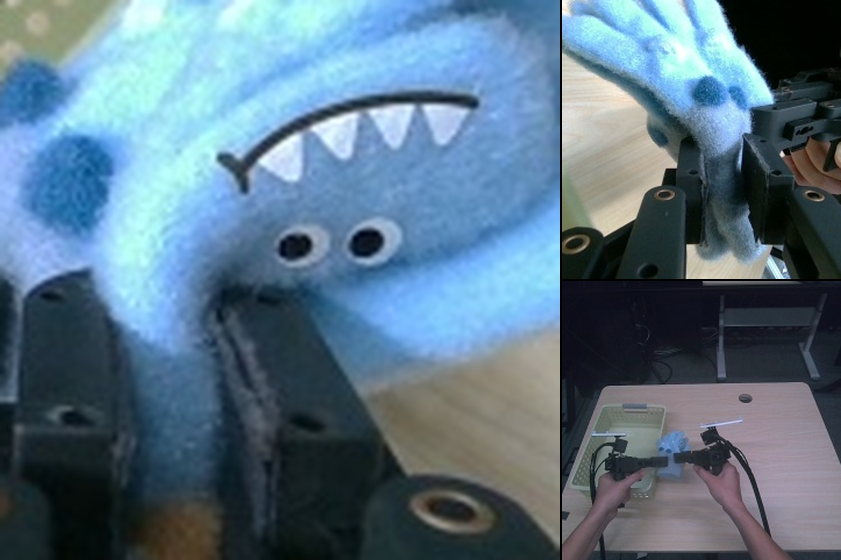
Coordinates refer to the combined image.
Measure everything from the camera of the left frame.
Which has the lower depth value, the point at (390, 399) or the point at (42, 304)?
In this photo, of the point at (390, 399) and the point at (42, 304), the one closer to the camera is the point at (42, 304).
Which one is more in the foreground, the point at (196, 332) or the point at (449, 517)?
For the point at (196, 332) versus the point at (449, 517), closer to the camera is the point at (449, 517).
What's the camera depth reading for the glove at (359, 160)?
The photo places the glove at (359, 160) at a depth of 9.7 cm.
Give me the depth of the point at (182, 332).
The range from the camera to the point at (182, 332) is 9.7 cm.
What's the distance from my viewpoint to the point at (304, 205)?
In camera coordinates, the point at (304, 205) has a depth of 9.9 cm.
